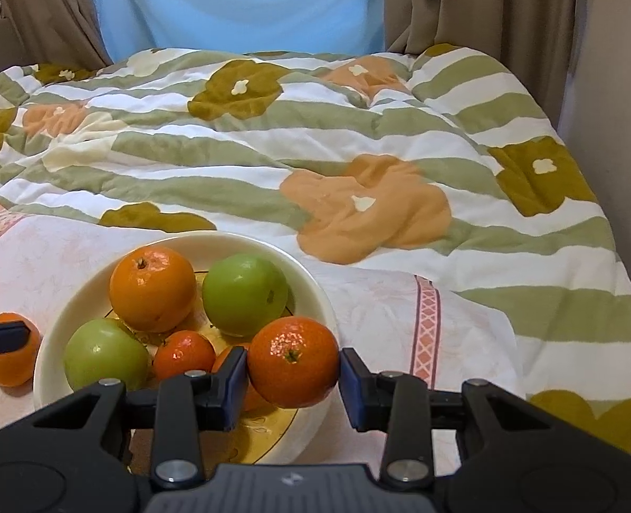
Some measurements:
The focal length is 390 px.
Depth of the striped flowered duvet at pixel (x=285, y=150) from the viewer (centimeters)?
71.8 centimeters
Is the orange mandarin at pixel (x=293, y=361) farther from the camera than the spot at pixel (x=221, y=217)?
Nope
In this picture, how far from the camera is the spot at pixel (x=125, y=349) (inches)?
7.8 inches
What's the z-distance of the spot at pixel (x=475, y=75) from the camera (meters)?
0.822 meters
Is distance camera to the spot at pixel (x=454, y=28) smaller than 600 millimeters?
Nope
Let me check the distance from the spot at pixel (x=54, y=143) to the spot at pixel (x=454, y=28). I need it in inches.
43.8 inches
